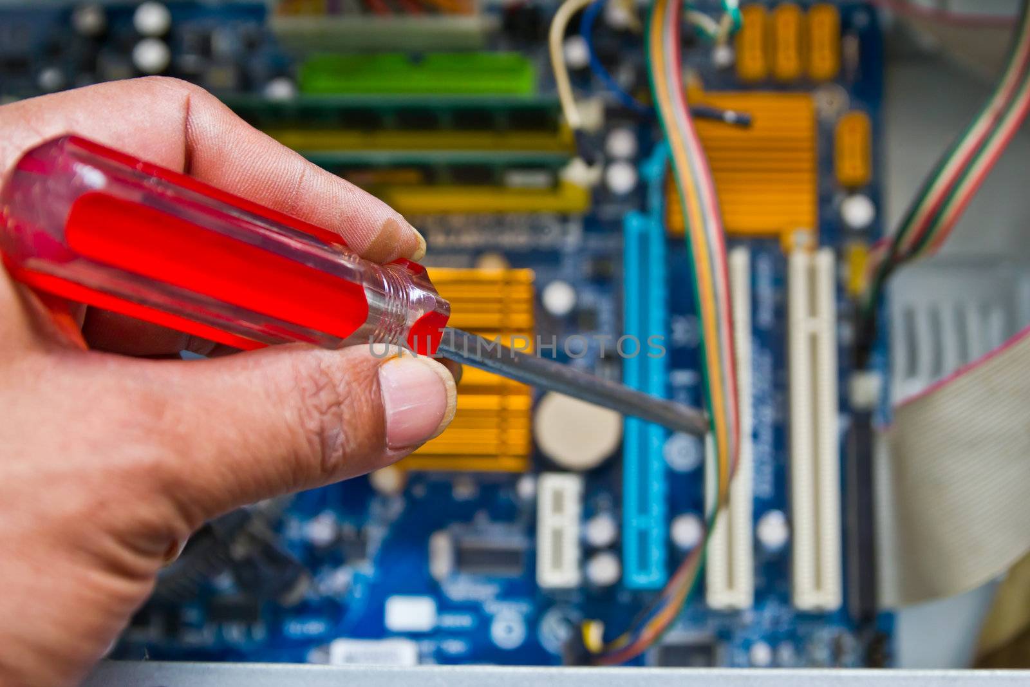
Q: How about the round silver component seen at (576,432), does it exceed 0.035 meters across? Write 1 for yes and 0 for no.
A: 0
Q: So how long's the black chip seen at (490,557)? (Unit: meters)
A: 0.016 meters
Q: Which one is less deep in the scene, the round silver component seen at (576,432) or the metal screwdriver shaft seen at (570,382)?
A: The metal screwdriver shaft
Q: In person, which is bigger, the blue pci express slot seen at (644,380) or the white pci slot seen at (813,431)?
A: The blue pci express slot
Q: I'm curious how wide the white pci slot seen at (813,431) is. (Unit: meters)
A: 0.010 meters
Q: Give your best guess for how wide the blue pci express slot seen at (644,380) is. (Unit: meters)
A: 0.011 meters
